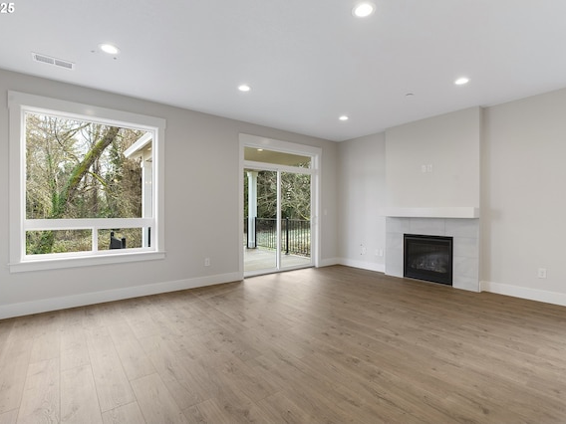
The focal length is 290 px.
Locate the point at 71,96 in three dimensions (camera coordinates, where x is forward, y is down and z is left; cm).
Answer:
(368, -147, 269)

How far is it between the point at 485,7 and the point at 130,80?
3.71 meters

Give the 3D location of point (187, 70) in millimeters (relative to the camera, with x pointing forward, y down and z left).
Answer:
(3278, -1617, 1084)

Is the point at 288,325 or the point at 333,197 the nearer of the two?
the point at 288,325

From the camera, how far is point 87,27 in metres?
2.53

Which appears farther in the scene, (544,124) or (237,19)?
(544,124)

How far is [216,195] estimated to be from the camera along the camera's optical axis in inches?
191

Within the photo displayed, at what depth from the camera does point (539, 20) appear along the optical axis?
2336 millimetres

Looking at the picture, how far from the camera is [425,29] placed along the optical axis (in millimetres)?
2465

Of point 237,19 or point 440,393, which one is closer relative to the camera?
point 440,393

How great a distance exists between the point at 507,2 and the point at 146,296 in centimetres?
503

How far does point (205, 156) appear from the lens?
4738 millimetres

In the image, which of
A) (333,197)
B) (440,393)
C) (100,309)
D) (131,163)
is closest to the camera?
(440,393)

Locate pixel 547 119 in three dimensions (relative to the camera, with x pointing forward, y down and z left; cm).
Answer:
(382, -125, -359)

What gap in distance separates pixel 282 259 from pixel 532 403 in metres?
4.58

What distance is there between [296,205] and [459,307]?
3508 mm

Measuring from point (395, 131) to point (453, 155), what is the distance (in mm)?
1192

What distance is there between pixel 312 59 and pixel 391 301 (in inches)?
126

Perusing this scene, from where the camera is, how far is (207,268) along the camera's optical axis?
4745mm

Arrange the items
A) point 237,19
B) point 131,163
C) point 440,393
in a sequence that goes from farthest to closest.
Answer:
point 131,163 → point 237,19 → point 440,393

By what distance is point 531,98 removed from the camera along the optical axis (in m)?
3.95

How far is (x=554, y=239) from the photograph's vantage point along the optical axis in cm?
375

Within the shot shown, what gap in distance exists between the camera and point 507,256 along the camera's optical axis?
13.6ft
